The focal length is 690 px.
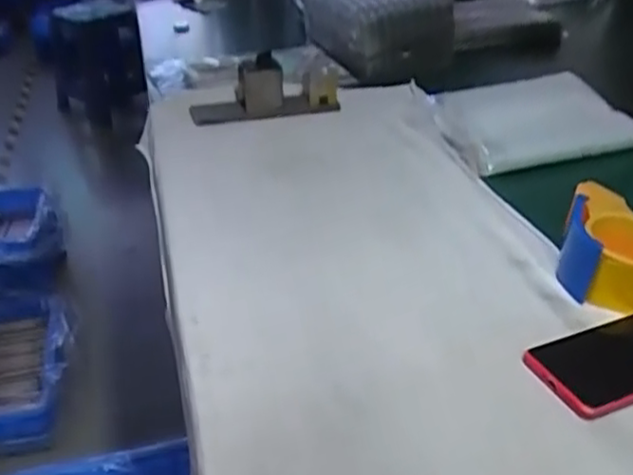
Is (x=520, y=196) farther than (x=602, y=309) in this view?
Yes

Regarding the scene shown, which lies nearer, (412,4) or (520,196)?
(520,196)

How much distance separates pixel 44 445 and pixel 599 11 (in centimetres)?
143.1

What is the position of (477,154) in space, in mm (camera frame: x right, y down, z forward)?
(182, -94, 784)

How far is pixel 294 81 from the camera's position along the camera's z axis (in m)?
1.00

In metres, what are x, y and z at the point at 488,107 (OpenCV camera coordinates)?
(0.223, -0.168, 0.901)

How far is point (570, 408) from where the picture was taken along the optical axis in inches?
20.31

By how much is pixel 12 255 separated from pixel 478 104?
42.28 inches

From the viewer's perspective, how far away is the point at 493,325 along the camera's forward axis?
623 millimetres

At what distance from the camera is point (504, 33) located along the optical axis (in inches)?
44.25

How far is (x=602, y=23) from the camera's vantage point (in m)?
1.53

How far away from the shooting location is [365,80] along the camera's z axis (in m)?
1.07

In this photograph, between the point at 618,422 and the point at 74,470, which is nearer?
the point at 618,422

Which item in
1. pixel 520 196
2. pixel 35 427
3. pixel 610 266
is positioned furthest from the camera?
pixel 35 427

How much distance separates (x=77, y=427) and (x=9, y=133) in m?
1.13

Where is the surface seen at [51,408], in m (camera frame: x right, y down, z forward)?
(-0.508, 0.329, 1.322)

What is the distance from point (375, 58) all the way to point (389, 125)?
137 mm

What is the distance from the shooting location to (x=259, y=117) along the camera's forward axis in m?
0.98

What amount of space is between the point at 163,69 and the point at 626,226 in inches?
28.23

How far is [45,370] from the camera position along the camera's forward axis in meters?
1.40

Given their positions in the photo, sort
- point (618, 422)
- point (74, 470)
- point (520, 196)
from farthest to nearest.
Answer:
point (74, 470)
point (520, 196)
point (618, 422)

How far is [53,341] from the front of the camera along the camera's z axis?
1439mm

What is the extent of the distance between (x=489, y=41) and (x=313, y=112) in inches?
13.38
